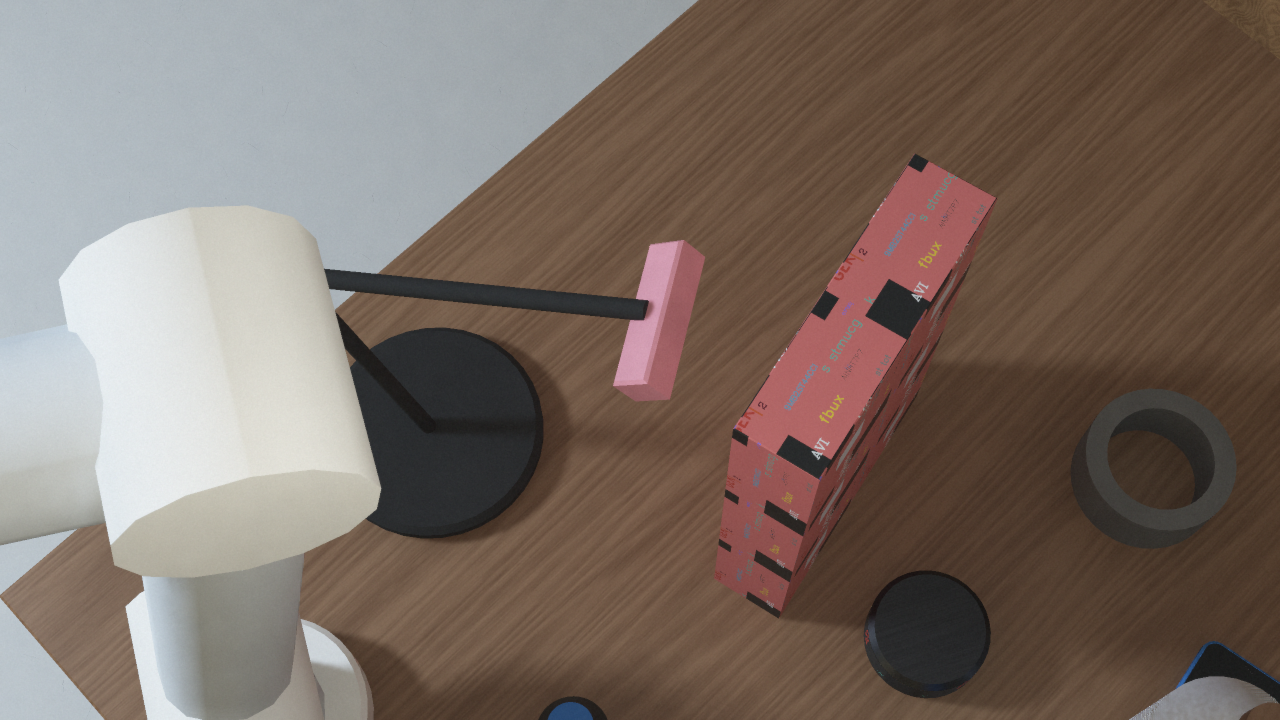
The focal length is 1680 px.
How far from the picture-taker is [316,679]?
1150 mm

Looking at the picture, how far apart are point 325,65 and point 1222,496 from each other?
1.562 metres

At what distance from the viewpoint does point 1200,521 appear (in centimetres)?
117.6

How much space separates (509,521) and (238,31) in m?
1.399

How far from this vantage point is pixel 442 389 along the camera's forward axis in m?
1.250

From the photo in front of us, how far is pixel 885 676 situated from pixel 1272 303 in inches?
16.85

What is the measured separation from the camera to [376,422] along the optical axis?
1.241m

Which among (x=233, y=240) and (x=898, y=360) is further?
(x=898, y=360)

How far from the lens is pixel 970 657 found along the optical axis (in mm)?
1155

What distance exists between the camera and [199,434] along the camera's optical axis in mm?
599

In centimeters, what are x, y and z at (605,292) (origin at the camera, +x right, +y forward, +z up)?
(-2.7, 129.8, 5.2)

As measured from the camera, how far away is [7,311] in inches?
88.43

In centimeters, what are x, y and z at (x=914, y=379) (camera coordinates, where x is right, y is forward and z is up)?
(18.7, 114.3, -1.3)

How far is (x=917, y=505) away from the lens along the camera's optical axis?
1.232 metres

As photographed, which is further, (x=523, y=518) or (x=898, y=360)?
(x=523, y=518)

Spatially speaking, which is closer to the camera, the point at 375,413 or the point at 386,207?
the point at 375,413

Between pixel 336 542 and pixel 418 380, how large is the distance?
13.3 centimetres

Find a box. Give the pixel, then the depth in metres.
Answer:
(845, 383), 0.920 metres
